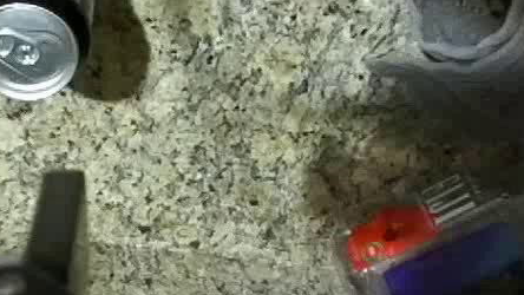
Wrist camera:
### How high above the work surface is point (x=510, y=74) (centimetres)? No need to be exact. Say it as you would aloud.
twelve centimetres

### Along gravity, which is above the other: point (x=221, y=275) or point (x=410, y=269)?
point (x=410, y=269)

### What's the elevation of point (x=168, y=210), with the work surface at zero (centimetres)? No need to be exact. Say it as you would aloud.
zero centimetres

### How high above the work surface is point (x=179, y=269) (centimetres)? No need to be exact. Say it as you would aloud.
two centimetres

